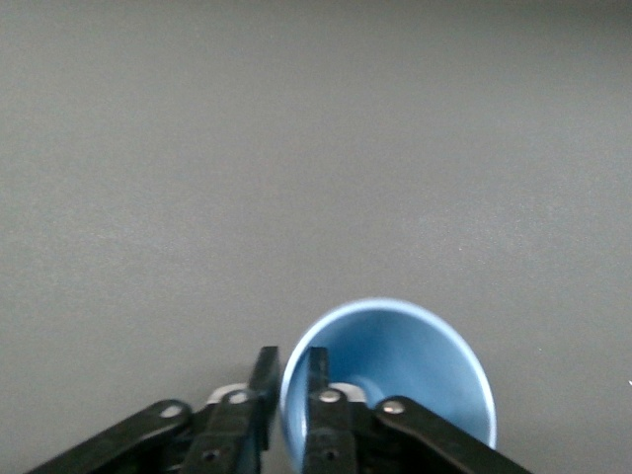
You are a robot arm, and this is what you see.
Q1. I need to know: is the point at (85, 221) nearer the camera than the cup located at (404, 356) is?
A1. nope

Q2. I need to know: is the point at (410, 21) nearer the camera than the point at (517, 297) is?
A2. nope

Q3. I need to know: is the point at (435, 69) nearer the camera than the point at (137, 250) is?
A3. nope

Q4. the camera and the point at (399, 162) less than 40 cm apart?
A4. yep

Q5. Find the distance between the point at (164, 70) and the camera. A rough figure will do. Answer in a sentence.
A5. It's about 29 cm away.

